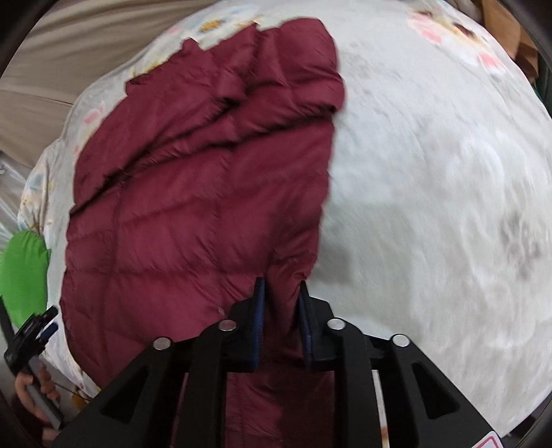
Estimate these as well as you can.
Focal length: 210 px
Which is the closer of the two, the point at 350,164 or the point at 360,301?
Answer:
point at 360,301
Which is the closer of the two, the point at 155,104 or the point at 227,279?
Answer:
point at 227,279
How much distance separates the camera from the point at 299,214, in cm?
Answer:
12.3
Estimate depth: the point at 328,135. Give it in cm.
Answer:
14.0
